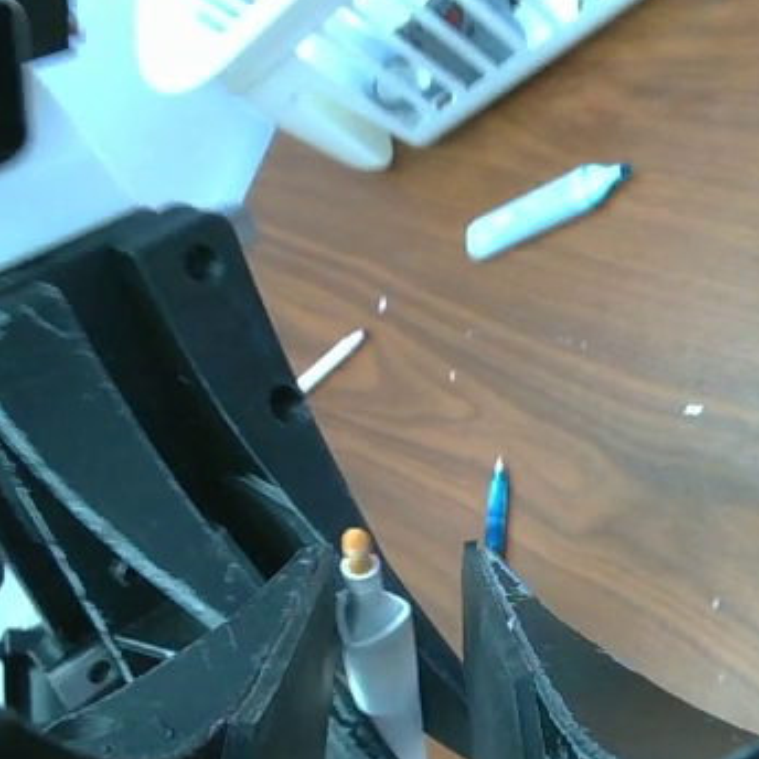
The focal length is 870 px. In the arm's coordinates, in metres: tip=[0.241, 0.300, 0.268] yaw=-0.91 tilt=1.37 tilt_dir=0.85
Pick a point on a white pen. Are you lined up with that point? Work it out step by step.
White pen: at (329, 362)
Going straight down, the gripper lands at: (395, 563)
Gap right in the picture ≈ -0.272 m
Gap up in the picture ≈ 0.246 m
Picture right, in the arm's axes = (cos(yaw), sin(yaw)) = (cos(-0.91), sin(-0.91)) = (0.614, -0.790)
Picture up, in the arm's axes = (-sin(yaw), cos(yaw)) = (0.790, 0.614)
Move = gap right × picture right + gap up × picture up = -0.272 × (0.614, -0.790) + 0.246 × (0.790, 0.614) = (0.027, 0.366) m
Goal = tip + move = (0.241, 0.300) + (0.027, 0.366) = (0.268, 0.666) m
Distance to move = √(0.027² + 0.366²) = 0.367 m
Lined up (within 0.02 m)? 0.367 ≥ 0.02, so no
